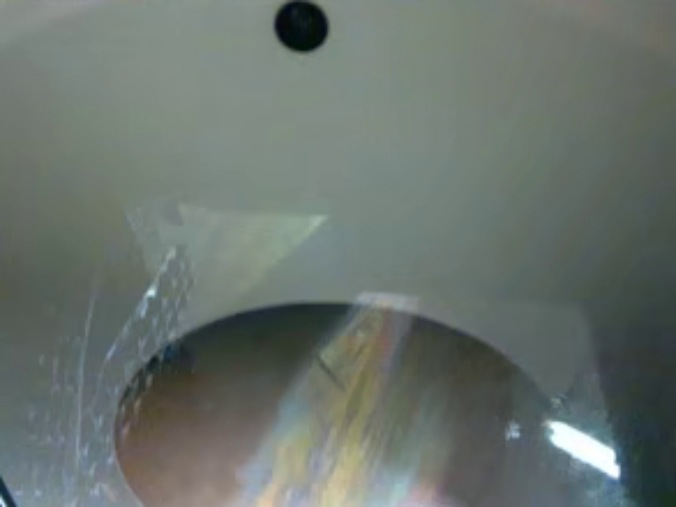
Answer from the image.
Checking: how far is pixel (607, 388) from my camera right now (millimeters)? 72mm.
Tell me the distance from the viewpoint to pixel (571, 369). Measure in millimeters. 71mm.
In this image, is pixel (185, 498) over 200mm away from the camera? Nope.
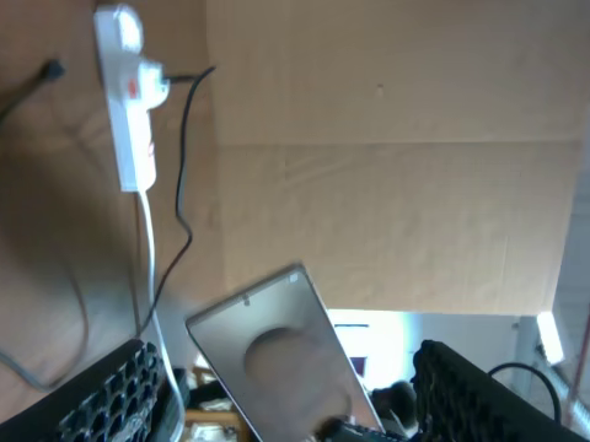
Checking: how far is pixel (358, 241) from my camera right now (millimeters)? 940mm.
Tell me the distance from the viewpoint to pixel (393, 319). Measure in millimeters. 3538mm.
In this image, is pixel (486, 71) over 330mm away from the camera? Yep.
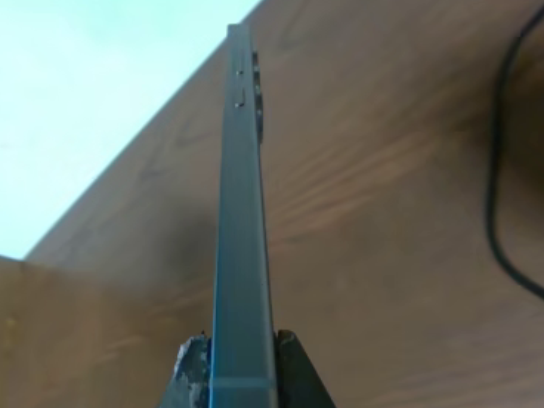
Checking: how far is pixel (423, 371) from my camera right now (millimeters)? 320mm.
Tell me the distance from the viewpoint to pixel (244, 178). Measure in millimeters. 109mm.
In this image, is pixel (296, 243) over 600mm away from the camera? Nope.
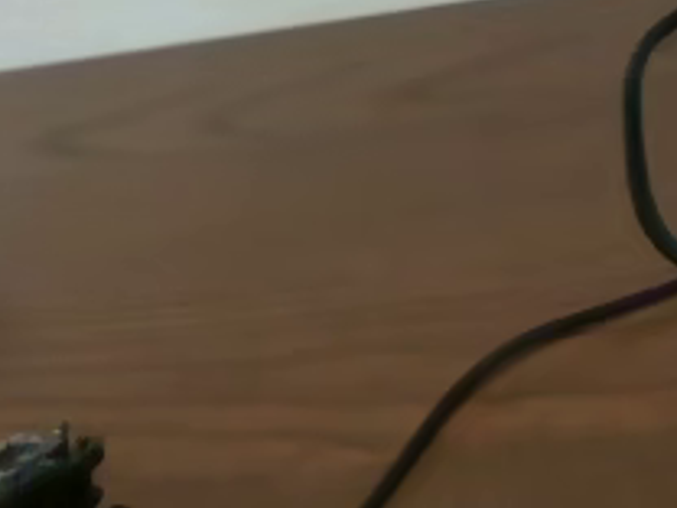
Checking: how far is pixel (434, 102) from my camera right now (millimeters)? 525mm.
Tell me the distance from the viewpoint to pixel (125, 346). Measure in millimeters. 436mm.
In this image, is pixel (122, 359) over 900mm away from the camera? Nope.
